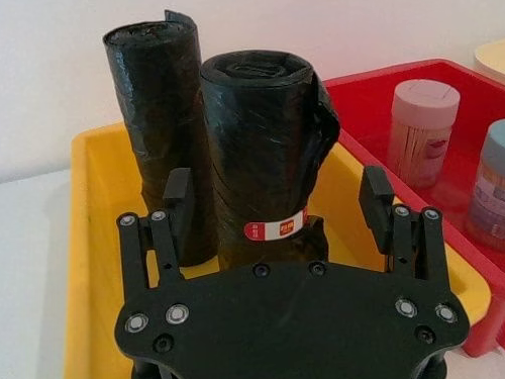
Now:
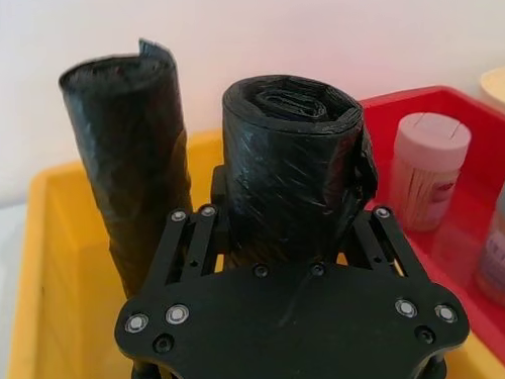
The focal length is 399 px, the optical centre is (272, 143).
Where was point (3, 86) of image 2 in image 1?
[46, 65]
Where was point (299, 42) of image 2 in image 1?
[304, 22]
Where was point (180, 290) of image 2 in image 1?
on the gripper
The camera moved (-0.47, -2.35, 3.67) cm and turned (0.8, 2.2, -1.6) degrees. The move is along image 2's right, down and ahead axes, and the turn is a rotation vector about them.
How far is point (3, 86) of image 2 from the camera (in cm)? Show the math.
In image 1: (46, 65)
Lens distortion: small
Corrected for the turn = (46, 65) rotated by (-0.8, -2.2, 1.6) degrees = (28, 62)
Parallax in x = 28 - 3 = 25 px
Pixels from centre = 28 - 272 = -244 px
Depth = (focal length * move right - pixels from centre * move ahead) / parallax = (399 * (-0.47) - (-244) * 3.67) / 25 = (-187.53 - (-895.48)) / 25 = 707.95 / 25 = 28.3 cm
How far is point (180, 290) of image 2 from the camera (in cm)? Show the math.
In image 1: it moves with the camera, so can't triangulate
Depth by eye: about 11.4 cm
